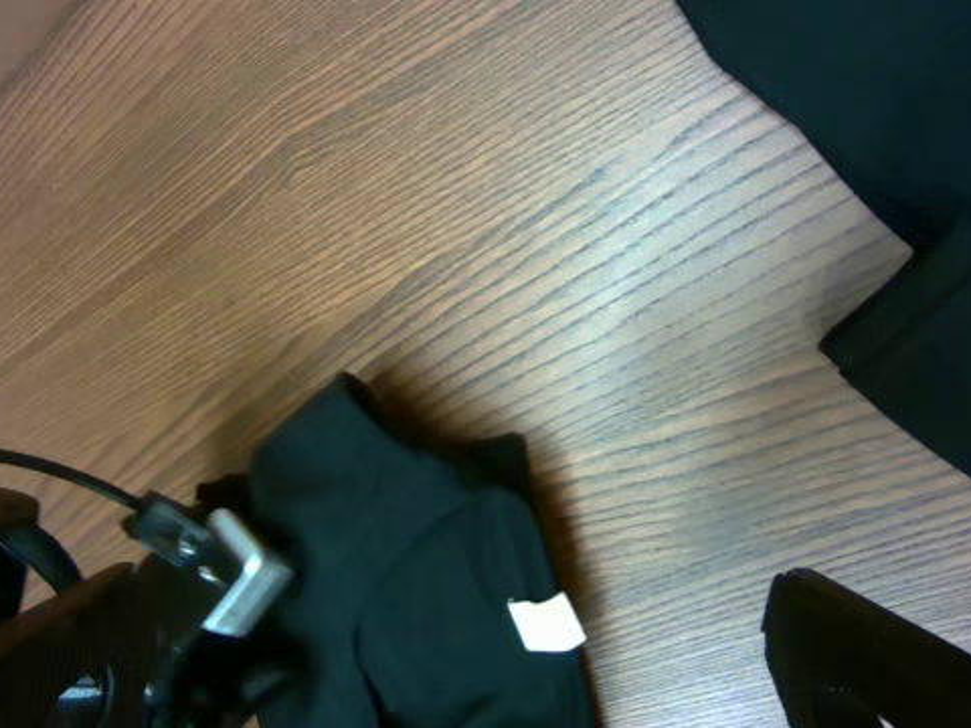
The planar move that aligns the end effector with the small white tag is 42 mm right and 175 mm down.
Along where the gripper points, the separation between its tips and the small white tag is 161 mm.
In the wrist camera frame, the gripper points at the black fabric at <943, 94> by going up.
With the gripper as reference, the black fabric at <943, 94> sits to the right.
Relative to the camera, the black fabric at <943, 94> sits at a depth of 248 mm.
